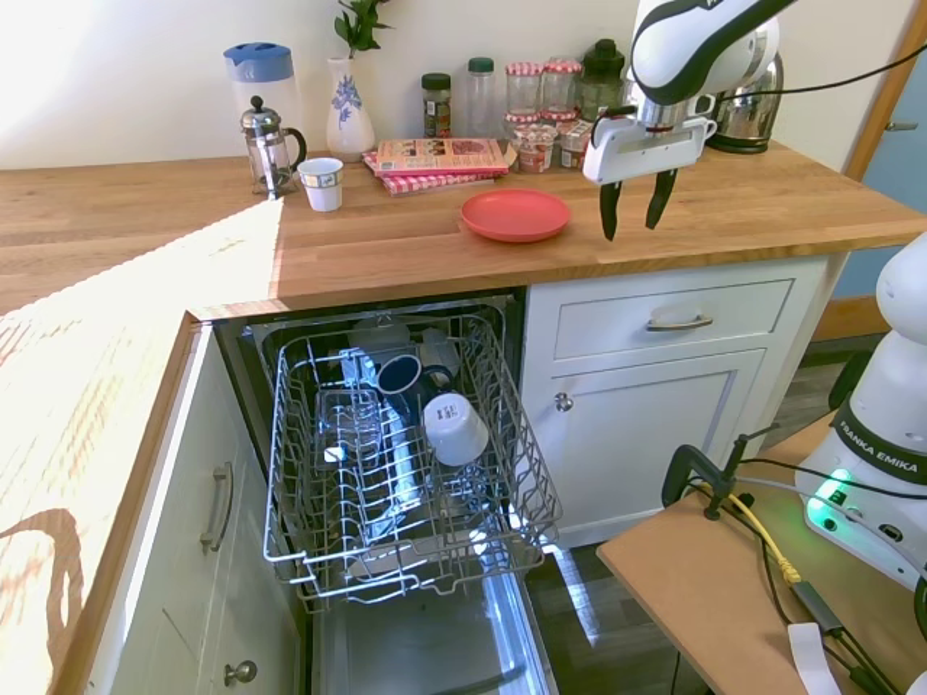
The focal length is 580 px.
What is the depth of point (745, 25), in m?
0.55
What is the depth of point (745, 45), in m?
0.62
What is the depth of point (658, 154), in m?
0.81
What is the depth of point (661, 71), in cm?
61.2
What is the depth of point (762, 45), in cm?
63.6
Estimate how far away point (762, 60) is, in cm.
64.9
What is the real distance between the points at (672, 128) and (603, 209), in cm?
14.0
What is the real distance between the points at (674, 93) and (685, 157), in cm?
23.6
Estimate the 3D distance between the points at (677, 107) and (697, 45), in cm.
17.1
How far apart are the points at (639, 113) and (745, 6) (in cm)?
22.1
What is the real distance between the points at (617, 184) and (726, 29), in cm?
27.2
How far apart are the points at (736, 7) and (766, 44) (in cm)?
12.4
